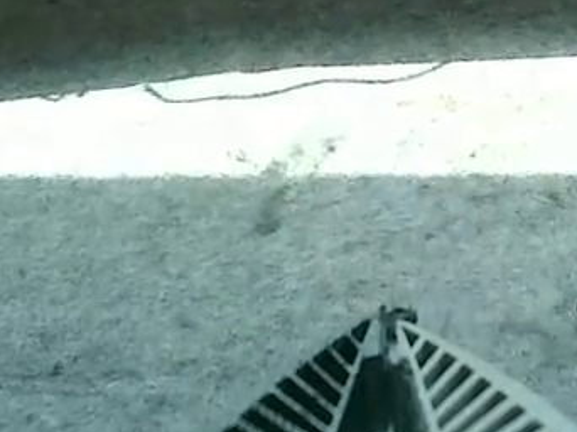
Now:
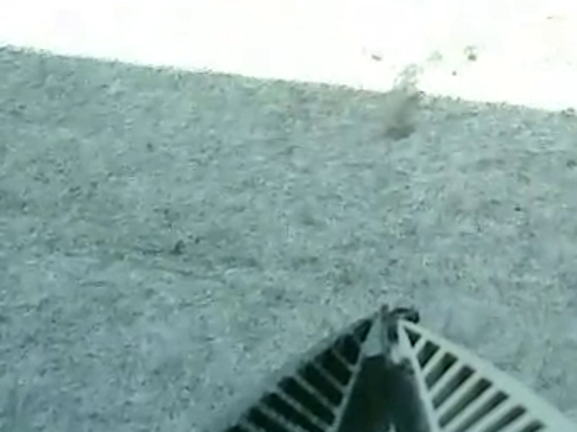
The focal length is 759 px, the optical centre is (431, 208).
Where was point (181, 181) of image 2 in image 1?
[55, 302]
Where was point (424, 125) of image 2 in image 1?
[290, 218]
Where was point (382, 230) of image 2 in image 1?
[258, 323]
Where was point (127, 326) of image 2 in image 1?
out of view
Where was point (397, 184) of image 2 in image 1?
[269, 277]
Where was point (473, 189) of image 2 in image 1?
[340, 272]
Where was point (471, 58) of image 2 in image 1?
[330, 149]
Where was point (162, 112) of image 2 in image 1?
[32, 236]
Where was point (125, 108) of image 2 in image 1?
out of view
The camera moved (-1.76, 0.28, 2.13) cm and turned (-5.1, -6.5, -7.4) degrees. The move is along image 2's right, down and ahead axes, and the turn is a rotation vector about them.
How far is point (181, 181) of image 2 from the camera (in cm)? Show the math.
Match in image 1: (55, 302)
Lens distortion: small
Without the rotation = (55, 302) rotated by (5.1, 6.5, 7.4) degrees = (154, 190)
Shift in x = 154 − 181 = -27 px
Pixels from centre = 154 − 431 = -277 px
Depth = (focal length × move right − pixels from centre × move ahead) / shift = (759 × (-1.76) − (-277) × 2.13) / (-27) = (-1335.84 − (-590.01)) / (-27) = -745.83 / (-27) = 27.6 cm
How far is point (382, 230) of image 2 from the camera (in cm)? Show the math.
Match in image 1: (258, 323)
Lens distortion: small
Without the rotation = (258, 323) rotated by (5.1, 6.5, 7.4) degrees = (339, 236)
Shift in x = 339 − 382 = -43 px
Pixels from centre = 339 − 431 = -92 px
Depth = (focal length × move right − pixels from centre × move ahead) / shift = (759 × (-1.76) − (-92) × 2.13) / (-43) = (-1335.84 − (-195.96)) / (-43) = -1139.88 / (-43) = 26.5 cm
